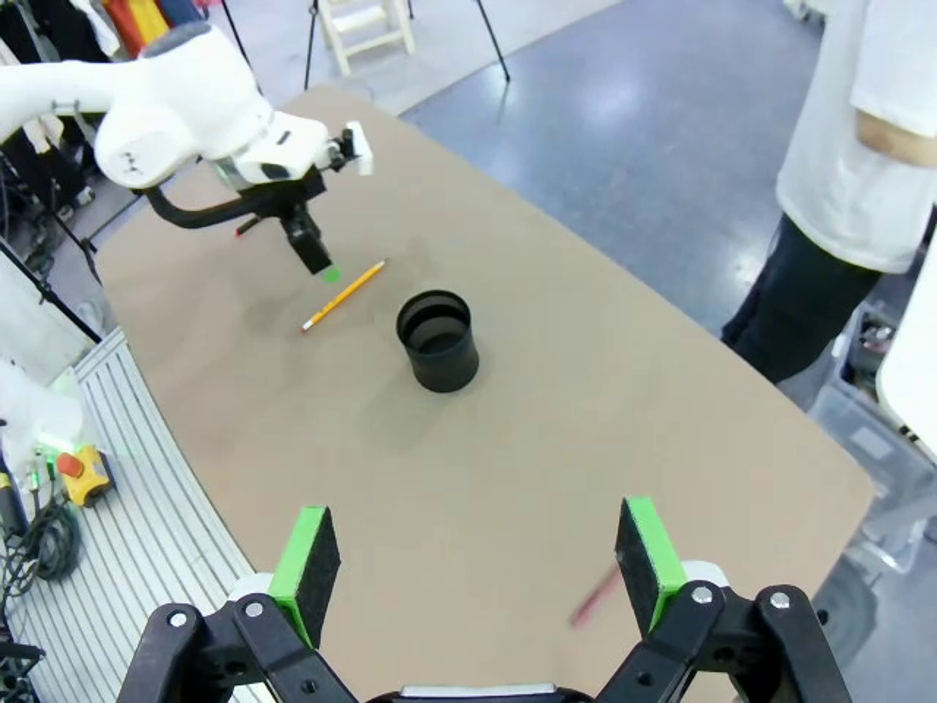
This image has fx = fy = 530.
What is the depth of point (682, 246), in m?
1.856
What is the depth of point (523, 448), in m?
0.596
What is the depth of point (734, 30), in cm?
260.1
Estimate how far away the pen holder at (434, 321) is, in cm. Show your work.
Real span ≈ 12.1 cm
Opposite edges: (421, 293), (461, 387)
Span in pixels = √((461 − 421)² + (387 − 293)²) = 102 px
Distance from the camera = focal length × real span ÷ span in pixels = 530 × 12.1 ÷ 102 = 62.9 cm
